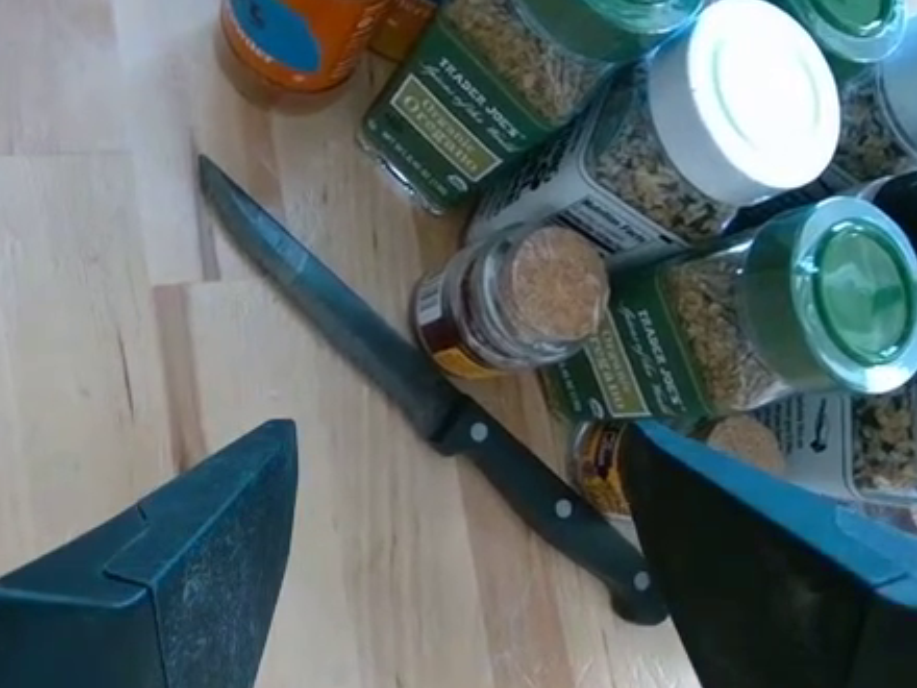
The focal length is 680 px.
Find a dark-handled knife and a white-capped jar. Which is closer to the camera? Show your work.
Dark-handled knife: pixel (455, 424), depth ≈ 21.3 cm
White-capped jar: pixel (705, 138), depth ≈ 14.1 cm
Depths: 14.1 < 21.3
Closer: white-capped jar
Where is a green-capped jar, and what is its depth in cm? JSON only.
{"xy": [551, 17], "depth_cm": 14.3}
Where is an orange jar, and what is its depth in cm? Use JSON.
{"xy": [307, 5], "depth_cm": 17.2}
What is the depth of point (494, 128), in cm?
18.0
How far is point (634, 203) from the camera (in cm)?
16.7
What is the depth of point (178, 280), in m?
0.20
